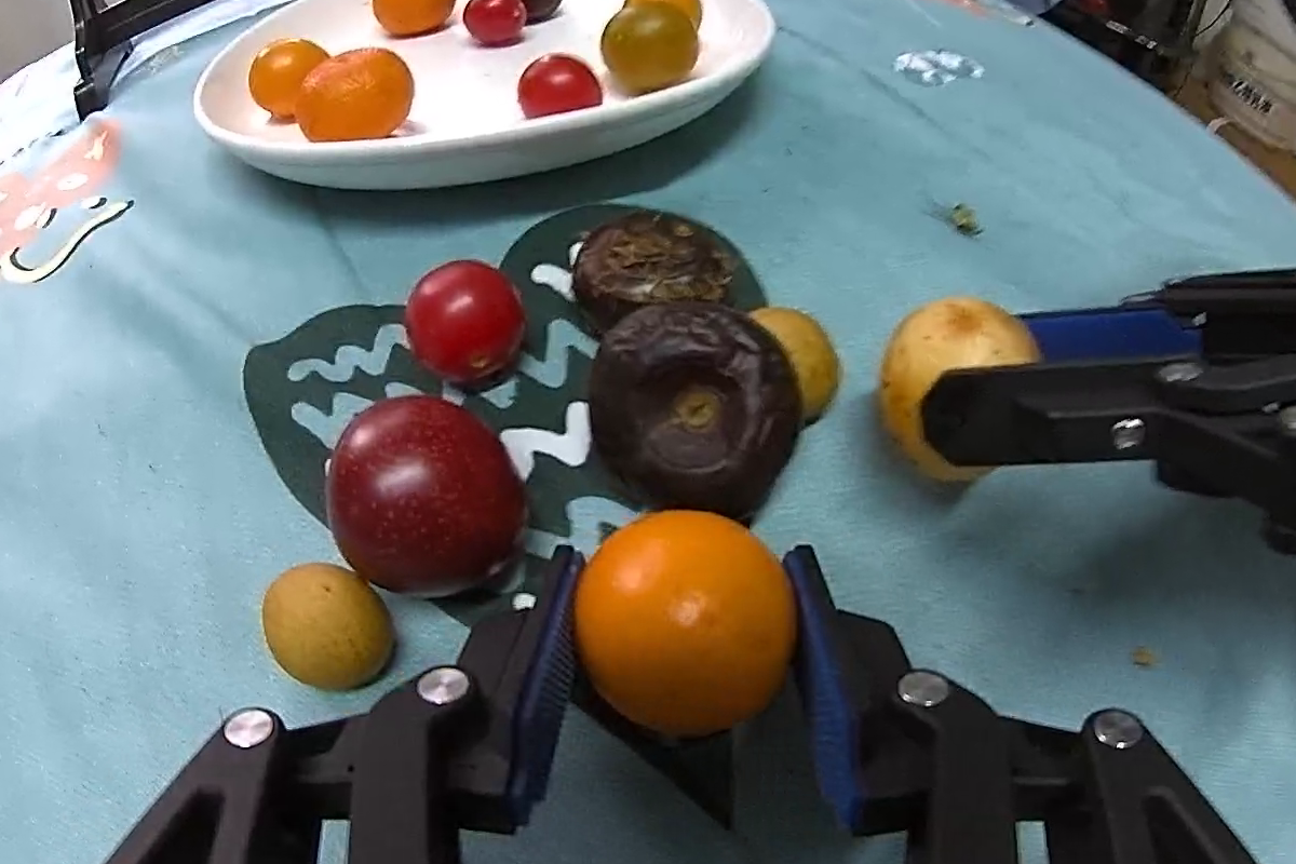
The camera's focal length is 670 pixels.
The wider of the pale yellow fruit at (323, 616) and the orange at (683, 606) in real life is the orange.
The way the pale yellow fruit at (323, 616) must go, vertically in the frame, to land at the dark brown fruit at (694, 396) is up.
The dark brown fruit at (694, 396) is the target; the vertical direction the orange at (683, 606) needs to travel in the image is up.
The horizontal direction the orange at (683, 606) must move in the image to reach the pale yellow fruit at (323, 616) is left.
